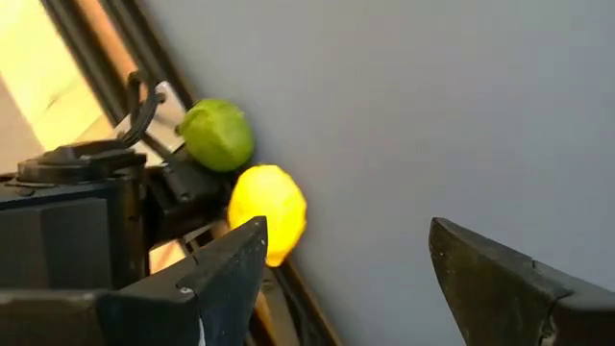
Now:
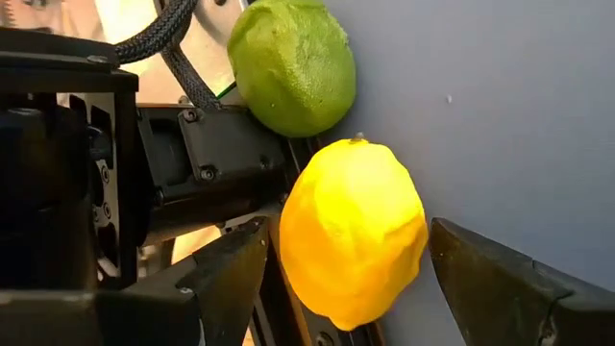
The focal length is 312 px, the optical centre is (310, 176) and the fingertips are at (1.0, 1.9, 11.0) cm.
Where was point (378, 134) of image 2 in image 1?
[270, 162]
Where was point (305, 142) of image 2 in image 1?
[228, 175]
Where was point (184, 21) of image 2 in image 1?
[150, 118]
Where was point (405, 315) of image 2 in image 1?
[314, 251]
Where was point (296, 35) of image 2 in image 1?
[220, 120]
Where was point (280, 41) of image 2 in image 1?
[212, 125]
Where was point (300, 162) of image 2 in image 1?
[228, 185]
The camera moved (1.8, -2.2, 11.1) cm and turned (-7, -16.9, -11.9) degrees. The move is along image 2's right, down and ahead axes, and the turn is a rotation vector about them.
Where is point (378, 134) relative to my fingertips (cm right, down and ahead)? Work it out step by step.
Match in image 1: (270, 162)
Lens distortion: small
Without the rotation = (270, 162) rotated by (7, 16.9, 11.9) degrees = (370, 125)
Disparity in y = 125 - 134 = -9 px, too small to triangulate
Depth ≈ 14.0 cm
Right of the camera = (x - centre x) * depth / focal length = (378 - 310) * 14.0 / 312 = 3.1 cm
Down from the camera = (y - centre y) * depth / focal length = (134 - 176) * 14.0 / 312 = -1.9 cm
From the fingertips = (right, down, depth) - fingertips = (3.1, -1.9, 14.0) - (1.0, 1.9, 11.0) = (2.1, -3.8, 3.0) cm
If I closed now, would that point be between the fingertips? no
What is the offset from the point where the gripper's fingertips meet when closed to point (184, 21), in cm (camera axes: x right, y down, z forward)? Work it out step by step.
Match in image 1: (150, 118)
Lens distortion: small
Without the rotation = (150, 118) rotated by (7, 16.9, 11.9) degrees = (267, 64)
Disparity in x = 267 - 184 = 83 px
Pixels from centre = 267 - 310 = -43 px
Depth = (focal length * move right - pixels from centre * move ahead) / disparity = (312 * 1.8 - (-43) * 11.1) / 83 = (561.6 - (-477.3)) / 83 = 1038.9 / 83 = 12.5 cm
Right of the camera = (x - centre x) * depth / focal length = (184 - 310) * 12.5 / 312 = -5.0 cm
Down from the camera = (y - centre y) * depth / focal length = (21 - 176) * 12.5 / 312 = -6.2 cm
From the fingertips = (right, down, depth) - fingertips = (-5.0, -6.2, 12.5) - (1.0, 1.9, 11.0) = (-6.0, -8.1, 1.5) cm
If I closed now, would that point be between the fingertips? no
